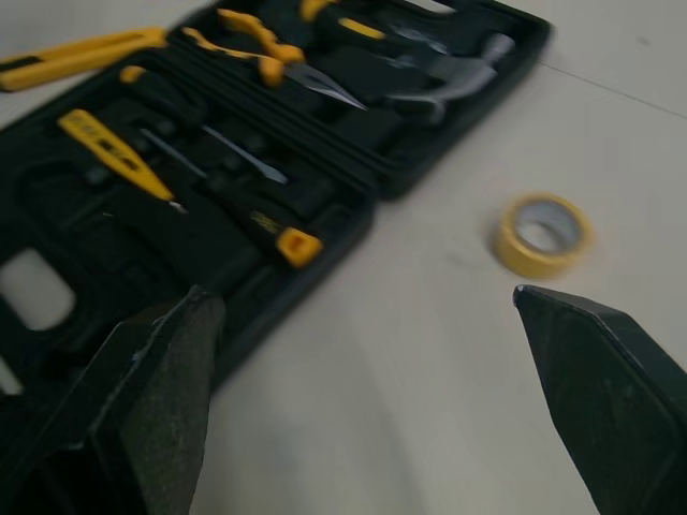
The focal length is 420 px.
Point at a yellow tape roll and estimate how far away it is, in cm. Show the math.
Pixel: (544, 233)
Edge pixels: (509, 268), (572, 205)
Apparent size = sqrt((572 - 509)^2 + (268 - 205)^2) = 89 px
Physical size: about 4.7 cm
Depth = focal length * physical size / apparent size = 420 * 4.7 / 89 = 22.2 cm
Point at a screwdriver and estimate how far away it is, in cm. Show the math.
Pixel: (79, 123)
Edge pixels: (116, 172), (134, 151)
Apparent size = sqrt((134 - 116)^2 + (172 - 151)^2) = 28 px
Physical size: about 1.8 cm
Depth = focal length * physical size / apparent size = 420 * 1.8 / 28 = 27.0 cm
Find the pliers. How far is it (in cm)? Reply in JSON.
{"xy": [282, 59], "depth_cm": 28.7}
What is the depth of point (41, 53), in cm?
33.2
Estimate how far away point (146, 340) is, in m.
0.07
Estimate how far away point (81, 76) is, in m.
0.33
